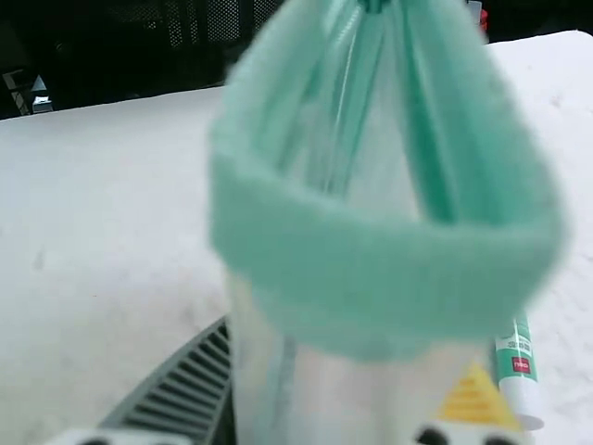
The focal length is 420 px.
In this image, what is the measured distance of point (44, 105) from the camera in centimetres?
58.2

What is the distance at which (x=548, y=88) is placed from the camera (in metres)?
0.488

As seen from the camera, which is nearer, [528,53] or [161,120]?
[161,120]

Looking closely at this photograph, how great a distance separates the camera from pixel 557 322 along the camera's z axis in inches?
10.71

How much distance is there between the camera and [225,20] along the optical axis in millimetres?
539

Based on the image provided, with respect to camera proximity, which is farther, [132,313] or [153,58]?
[153,58]

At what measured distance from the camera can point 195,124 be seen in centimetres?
41.4

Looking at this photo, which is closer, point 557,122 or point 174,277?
point 174,277

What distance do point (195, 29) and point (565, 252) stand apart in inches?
18.96

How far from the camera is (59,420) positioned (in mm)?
219

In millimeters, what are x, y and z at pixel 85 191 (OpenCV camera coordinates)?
(-172, -26, 341)

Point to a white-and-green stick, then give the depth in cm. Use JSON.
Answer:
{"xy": [514, 366], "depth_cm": 23.0}

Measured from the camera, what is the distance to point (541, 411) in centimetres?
22.4

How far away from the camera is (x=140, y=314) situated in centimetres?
26.5

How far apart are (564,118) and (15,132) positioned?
55.2 cm

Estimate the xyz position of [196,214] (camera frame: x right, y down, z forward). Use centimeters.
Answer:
(-7.9, -0.7, 32.7)

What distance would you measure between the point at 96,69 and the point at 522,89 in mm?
527

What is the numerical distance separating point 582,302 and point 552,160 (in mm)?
153
